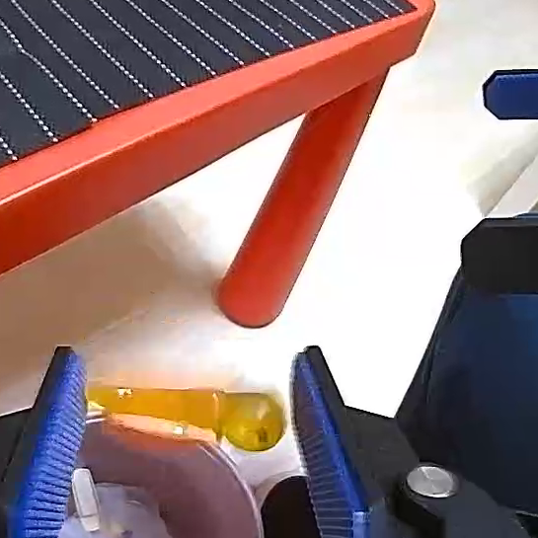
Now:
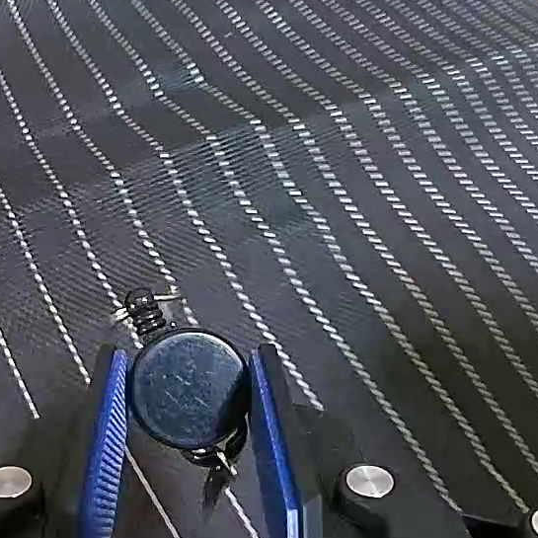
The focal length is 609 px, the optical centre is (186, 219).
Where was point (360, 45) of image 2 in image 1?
out of view
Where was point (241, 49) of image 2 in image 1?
out of view
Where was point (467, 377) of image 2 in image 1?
[22, 18]
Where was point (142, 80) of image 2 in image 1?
out of view
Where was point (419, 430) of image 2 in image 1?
out of view
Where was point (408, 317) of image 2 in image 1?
out of view
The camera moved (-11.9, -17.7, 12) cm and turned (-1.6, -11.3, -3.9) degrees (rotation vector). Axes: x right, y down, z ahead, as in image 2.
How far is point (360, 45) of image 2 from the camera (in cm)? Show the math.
Match in image 1: out of view, so can't triangulate
Depth by eye ≈ 29.3 cm
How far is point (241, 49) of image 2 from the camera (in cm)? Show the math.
Match in image 1: out of view, so can't triangulate
Depth by eye ≈ 28.3 cm
